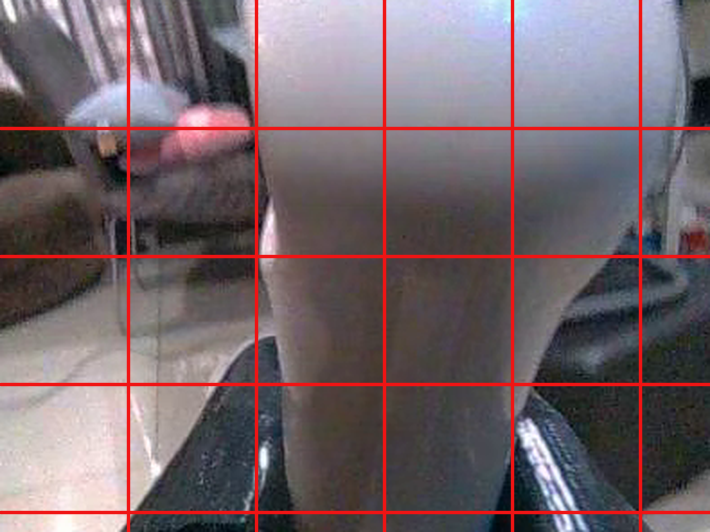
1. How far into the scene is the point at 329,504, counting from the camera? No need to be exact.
6 centimeters.
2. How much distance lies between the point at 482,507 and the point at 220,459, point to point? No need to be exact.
2 centimeters.
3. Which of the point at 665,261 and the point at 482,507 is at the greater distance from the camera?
The point at 665,261.
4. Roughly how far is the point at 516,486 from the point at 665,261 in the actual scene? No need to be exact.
109 centimeters.
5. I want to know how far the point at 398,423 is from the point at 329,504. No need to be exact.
1 centimeter.
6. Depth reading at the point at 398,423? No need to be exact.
5 centimeters.
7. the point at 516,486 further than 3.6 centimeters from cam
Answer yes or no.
Yes.
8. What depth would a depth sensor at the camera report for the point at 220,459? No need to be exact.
6 centimeters.
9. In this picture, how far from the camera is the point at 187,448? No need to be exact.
7 centimeters.
